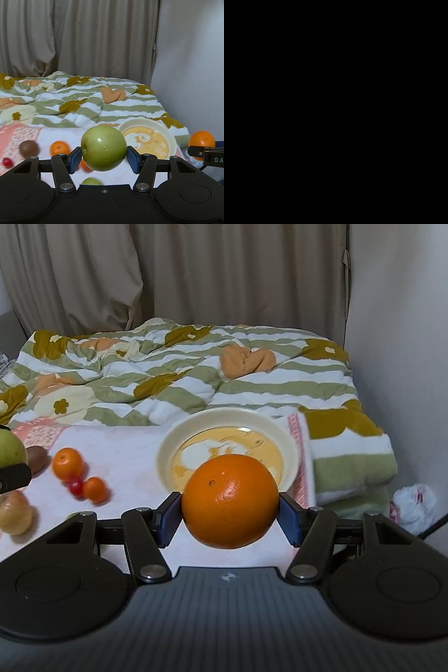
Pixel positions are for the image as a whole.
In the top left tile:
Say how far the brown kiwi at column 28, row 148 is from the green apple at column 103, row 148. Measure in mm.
283 millimetres.
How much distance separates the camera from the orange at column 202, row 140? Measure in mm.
174 millimetres.
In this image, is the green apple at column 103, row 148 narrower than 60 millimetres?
Yes.
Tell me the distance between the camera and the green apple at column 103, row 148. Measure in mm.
125 millimetres.
